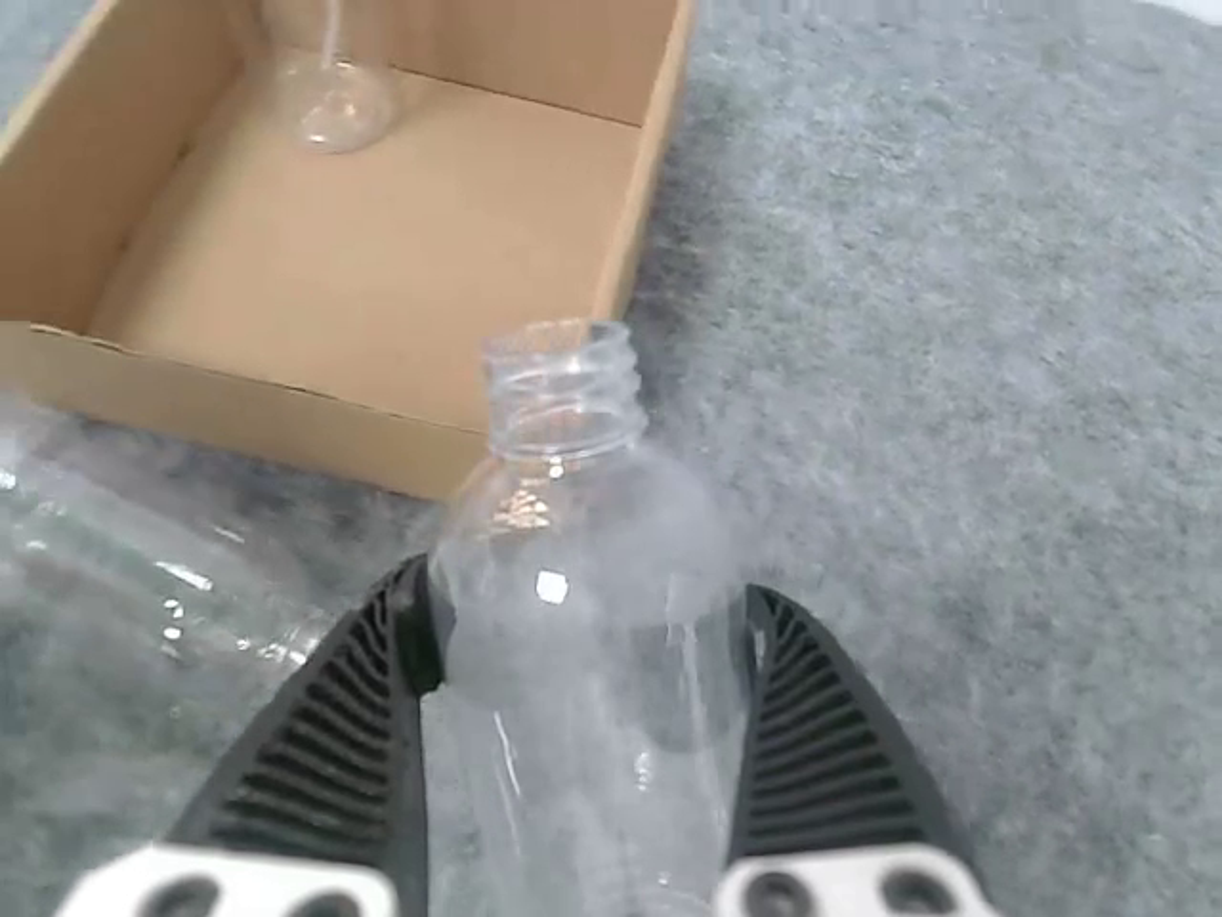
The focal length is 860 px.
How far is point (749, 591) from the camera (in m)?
0.126
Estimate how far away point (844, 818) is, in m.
0.086
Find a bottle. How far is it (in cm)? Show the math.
Pixel: (583, 581)
Endpoints: (441, 636), (739, 607)
Apparent size = √((739 - 441)² + (636 - 607)²) = 299 px
Real size ≈ 4.3 cm
Distance from the camera = focal length · real size / apparent size = 860 · 4.3 / 299 = 12.4 cm
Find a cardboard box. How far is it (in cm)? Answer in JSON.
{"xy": [218, 285], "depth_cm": 26.6}
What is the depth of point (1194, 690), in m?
0.236
